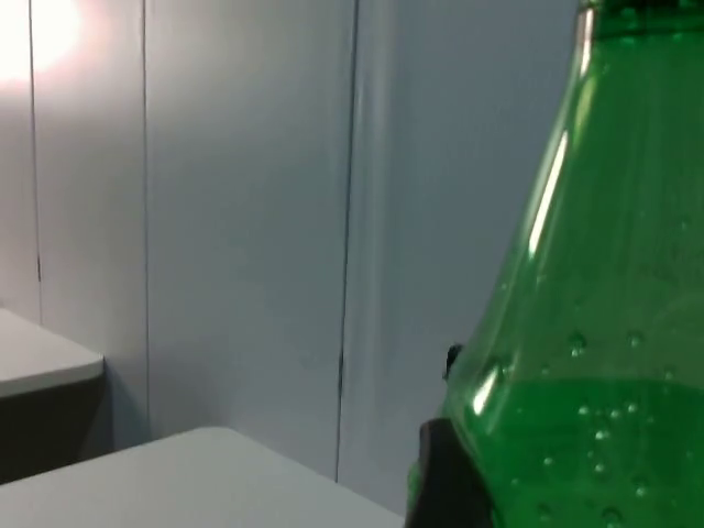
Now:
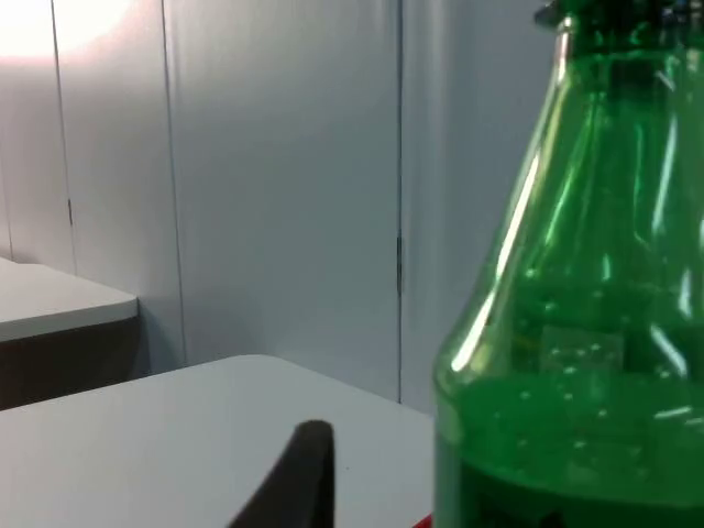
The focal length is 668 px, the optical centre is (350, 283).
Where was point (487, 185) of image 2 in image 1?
[408, 331]
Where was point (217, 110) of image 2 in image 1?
[191, 217]
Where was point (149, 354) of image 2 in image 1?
[112, 408]
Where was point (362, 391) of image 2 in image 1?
[305, 468]
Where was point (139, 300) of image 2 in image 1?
[105, 359]
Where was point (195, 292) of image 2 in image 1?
[160, 362]
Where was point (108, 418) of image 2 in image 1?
[98, 494]
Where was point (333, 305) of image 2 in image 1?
[284, 396]
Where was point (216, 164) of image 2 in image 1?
[187, 260]
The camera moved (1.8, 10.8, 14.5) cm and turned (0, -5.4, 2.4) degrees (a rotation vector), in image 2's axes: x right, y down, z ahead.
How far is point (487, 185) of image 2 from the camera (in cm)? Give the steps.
Match in image 1: (408, 331)
Lens distortion: small
Corrected for the turn = (408, 331) rotated by (0, 5.4, -2.4) degrees = (474, 328)
Parallax in y = 328 - 185 = 143 px
Pixels from centre = 328 - 283 = 45 px
Depth = (focal length * move down - pixels from centre * move ahead) / parallax = (668 * 10.8 - 45 * 14.5) / 143 = (7214.4 - 652.5) / 143 = 6561.9 / 143 = 45.9 cm
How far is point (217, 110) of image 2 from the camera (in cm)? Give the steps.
Match in image 1: (191, 217)
Lens distortion: small
Corrected for the turn = (191, 217) rotated by (0, 5.4, -2.4) degrees = (254, 223)
Parallax in y = 223 - 110 = 113 px
Pixels from centre = 223 - 283 = -60 px
Depth = (focal length * move down - pixels from centre * move ahead) / parallax = (668 * 10.8 - (-60) * 14.5) / 113 = (7214.4 - (-870)) / 113 = 8084.4 / 113 = 71.5 cm
